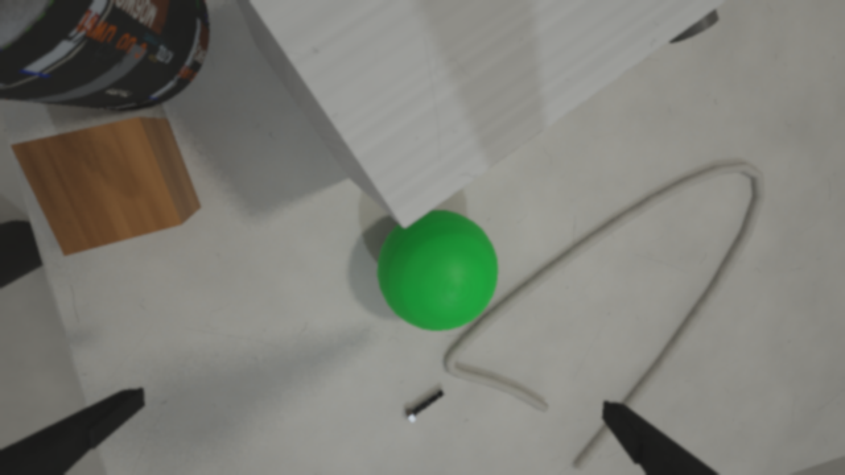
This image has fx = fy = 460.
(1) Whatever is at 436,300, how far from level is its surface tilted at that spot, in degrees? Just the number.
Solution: 21
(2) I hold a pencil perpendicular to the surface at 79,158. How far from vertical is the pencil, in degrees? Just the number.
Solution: 0
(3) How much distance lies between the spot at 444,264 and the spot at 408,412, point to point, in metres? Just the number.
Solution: 0.103
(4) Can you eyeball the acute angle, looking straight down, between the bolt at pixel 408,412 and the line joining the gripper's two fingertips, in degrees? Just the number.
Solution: 32
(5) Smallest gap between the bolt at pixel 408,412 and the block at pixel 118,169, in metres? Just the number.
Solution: 0.140
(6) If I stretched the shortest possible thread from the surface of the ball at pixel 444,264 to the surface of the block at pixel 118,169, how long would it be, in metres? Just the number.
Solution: 0.073
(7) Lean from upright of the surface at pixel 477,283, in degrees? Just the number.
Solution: 70
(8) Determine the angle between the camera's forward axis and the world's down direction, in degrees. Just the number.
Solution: 20
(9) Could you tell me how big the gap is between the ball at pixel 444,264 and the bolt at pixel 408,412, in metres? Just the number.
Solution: 0.051
